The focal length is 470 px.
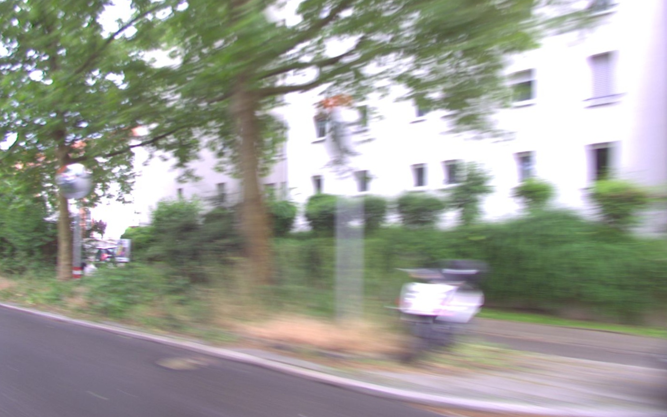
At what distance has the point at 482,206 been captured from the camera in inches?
550

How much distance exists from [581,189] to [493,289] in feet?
18.4

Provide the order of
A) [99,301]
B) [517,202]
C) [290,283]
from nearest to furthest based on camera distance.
[290,283], [99,301], [517,202]

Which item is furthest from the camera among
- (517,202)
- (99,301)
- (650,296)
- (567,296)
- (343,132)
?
(517,202)

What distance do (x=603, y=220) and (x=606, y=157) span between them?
702 centimetres

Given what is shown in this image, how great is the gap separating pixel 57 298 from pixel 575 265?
11.5 meters

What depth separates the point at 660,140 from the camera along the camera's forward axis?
1437 centimetres

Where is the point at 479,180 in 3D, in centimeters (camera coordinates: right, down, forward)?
(413, -77, 1416)

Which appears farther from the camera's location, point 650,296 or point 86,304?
point 650,296

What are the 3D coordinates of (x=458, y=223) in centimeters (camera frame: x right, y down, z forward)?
(373, 46, 1482)

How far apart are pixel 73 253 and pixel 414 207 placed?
1011 cm

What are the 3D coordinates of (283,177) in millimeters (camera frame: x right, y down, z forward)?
(-2541, -1470, 23320)

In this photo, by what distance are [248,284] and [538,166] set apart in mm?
11959

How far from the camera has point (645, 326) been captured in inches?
390

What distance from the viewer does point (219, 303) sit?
7.82 meters

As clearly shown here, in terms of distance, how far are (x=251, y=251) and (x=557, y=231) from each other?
6.98 meters

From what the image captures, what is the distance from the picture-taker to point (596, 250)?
1048cm

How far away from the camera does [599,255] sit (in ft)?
34.1

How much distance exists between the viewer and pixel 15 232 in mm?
14239

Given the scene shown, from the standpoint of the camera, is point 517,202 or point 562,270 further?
point 517,202

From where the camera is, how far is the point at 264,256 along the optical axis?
824 centimetres

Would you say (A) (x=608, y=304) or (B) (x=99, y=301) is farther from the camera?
(A) (x=608, y=304)

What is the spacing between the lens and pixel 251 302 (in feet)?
24.4
